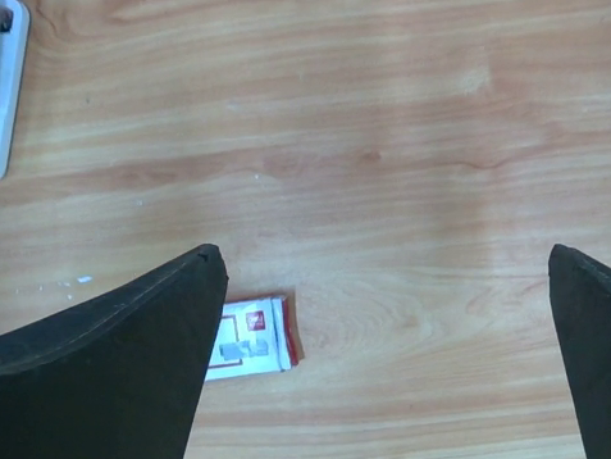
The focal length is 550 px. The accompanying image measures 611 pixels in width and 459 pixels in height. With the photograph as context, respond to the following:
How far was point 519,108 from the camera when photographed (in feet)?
0.886

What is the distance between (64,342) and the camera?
9.0cm

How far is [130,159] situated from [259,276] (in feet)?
0.321

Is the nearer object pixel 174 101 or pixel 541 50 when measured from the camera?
pixel 541 50

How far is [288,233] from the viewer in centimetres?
30.3

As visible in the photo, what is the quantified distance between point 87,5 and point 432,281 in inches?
9.69

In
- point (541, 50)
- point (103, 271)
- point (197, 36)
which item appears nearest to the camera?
point (541, 50)

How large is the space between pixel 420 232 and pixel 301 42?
12.1 cm

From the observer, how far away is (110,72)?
32.1 cm

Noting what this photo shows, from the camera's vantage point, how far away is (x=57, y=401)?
0.274ft

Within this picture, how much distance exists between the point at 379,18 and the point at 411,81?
0.038 metres

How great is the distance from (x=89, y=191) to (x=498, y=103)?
23.2 cm

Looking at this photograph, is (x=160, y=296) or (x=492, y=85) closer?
(x=160, y=296)

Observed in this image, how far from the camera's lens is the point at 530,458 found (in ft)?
0.917

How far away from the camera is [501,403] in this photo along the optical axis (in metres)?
0.281

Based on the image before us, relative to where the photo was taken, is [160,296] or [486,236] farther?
[486,236]

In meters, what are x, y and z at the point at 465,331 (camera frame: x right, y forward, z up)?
(0.085, 0.284, -0.054)

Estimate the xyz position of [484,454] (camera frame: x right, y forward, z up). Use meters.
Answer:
(0.095, 0.285, -0.119)

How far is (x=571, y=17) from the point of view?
26.1 cm

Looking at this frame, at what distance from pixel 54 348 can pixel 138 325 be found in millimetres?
21

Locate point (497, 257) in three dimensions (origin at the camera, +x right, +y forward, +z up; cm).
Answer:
(10.1, 27.7, -1.5)

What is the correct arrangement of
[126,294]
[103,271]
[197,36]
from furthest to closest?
[103,271] > [197,36] > [126,294]

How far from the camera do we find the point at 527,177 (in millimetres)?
271
